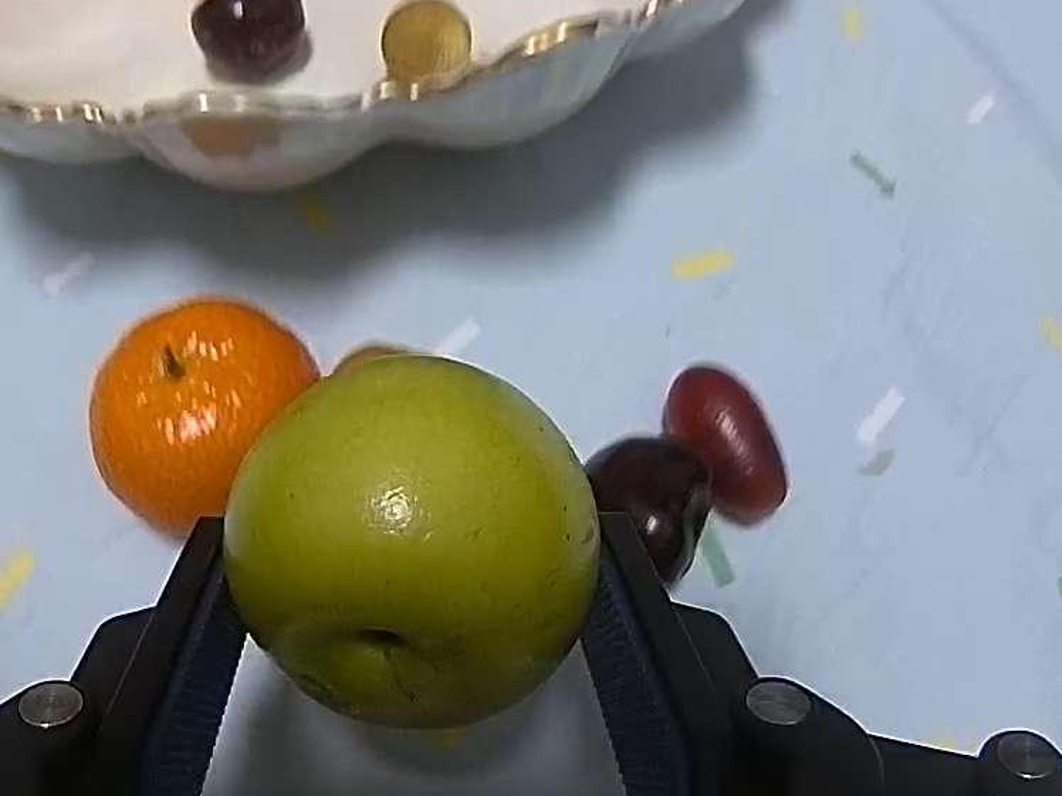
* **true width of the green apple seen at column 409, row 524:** 44 mm
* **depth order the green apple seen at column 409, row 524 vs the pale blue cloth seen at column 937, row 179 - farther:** the pale blue cloth
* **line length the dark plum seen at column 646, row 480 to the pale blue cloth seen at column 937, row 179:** 129 mm
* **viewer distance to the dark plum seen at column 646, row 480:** 149 mm
